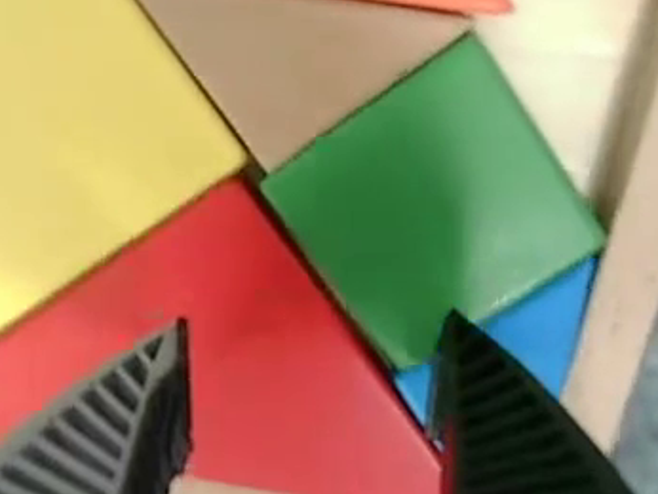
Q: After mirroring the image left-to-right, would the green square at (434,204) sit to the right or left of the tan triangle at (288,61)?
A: left
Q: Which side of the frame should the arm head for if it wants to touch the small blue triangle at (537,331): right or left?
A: right
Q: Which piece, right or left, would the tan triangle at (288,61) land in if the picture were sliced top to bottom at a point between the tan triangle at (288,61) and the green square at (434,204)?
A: left
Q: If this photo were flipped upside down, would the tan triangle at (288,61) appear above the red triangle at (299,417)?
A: no
